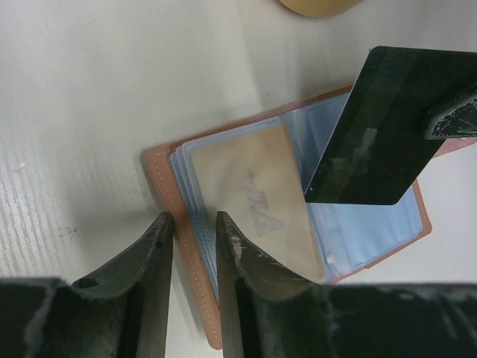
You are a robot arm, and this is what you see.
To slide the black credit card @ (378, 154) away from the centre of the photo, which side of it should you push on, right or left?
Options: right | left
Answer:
left
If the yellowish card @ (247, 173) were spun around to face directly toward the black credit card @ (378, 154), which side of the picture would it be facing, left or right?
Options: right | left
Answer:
right
